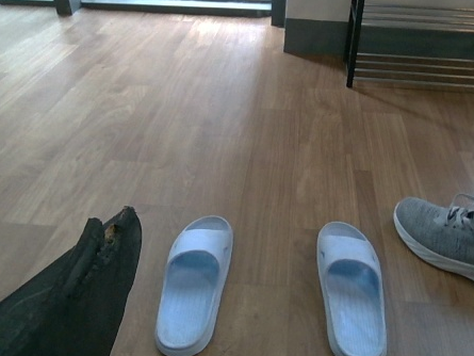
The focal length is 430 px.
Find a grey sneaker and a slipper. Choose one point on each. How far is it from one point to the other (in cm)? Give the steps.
Grey sneaker: pixel (443, 236), depth: about 68.3 cm
Slipper: pixel (350, 278), depth: about 63.5 cm
Offset across the image: about 16.7 cm
Depth offset = 68.3 - 63.5 = 4.8 cm
Straight-line distance = sqrt(offset across the image^2 + depth offset^2) = sqrt(16.7^2 + 4.8^2) = 17.4 cm
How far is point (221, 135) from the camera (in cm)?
100.2
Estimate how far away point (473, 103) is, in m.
1.127
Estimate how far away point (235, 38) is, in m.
1.552
